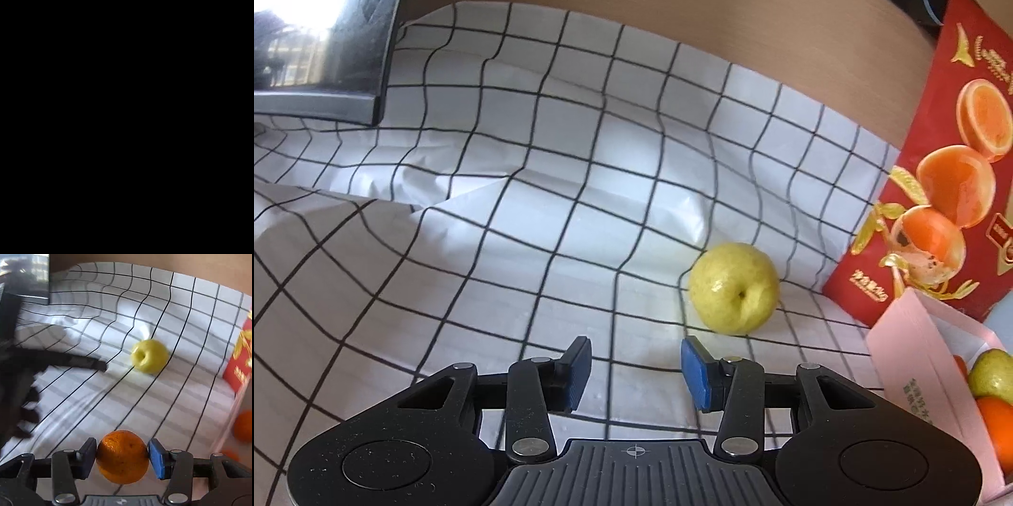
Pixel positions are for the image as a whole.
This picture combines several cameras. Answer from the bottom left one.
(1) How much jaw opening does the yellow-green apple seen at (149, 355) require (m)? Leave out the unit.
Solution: 0.060
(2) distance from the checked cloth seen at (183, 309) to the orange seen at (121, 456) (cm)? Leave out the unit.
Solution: 33.3
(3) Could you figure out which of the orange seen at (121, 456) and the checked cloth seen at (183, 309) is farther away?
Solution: checked cloth
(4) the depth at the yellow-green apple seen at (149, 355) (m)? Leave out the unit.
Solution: 0.295
